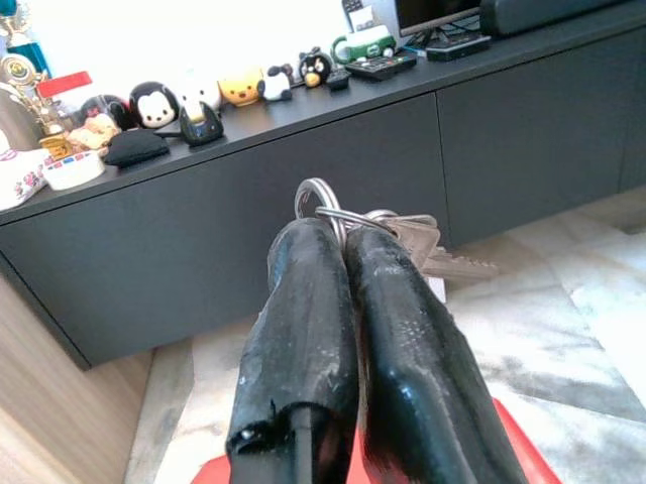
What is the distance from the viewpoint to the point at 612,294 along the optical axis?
0.911m

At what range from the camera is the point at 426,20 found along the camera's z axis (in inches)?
35.21

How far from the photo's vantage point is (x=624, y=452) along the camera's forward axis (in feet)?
2.121

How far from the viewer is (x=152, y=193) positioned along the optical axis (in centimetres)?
68.9

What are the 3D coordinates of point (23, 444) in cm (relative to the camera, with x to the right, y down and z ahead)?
(-46.9, 33.3, 64.9)

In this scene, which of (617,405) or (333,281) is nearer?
(333,281)

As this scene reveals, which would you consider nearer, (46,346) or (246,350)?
(246,350)

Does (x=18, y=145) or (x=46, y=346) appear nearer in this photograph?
(x=46, y=346)

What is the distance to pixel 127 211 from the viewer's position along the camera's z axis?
693 mm

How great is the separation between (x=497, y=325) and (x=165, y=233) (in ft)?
2.417

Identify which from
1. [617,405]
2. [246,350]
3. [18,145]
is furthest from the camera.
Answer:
[18,145]

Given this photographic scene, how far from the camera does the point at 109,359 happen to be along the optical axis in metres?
0.812

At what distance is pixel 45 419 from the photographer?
2.239ft

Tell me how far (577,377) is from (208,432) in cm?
76.0

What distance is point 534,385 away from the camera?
0.780m

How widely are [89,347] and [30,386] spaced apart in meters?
0.123

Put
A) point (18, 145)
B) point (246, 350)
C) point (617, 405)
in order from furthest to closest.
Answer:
1. point (18, 145)
2. point (617, 405)
3. point (246, 350)

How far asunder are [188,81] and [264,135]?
1.128ft

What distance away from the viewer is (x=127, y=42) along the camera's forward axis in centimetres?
93.9

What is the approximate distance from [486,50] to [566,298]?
0.580 metres

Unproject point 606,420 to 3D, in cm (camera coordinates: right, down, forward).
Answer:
(48.8, 31.9, 69.3)

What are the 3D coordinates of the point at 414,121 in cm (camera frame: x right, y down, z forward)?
(16.4, -19.8, 71.6)

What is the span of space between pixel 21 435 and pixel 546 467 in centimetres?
73.8
